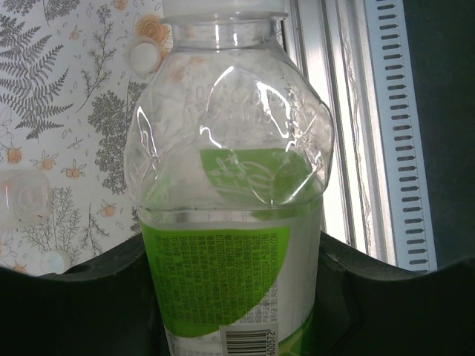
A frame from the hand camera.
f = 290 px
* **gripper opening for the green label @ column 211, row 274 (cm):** 3.4
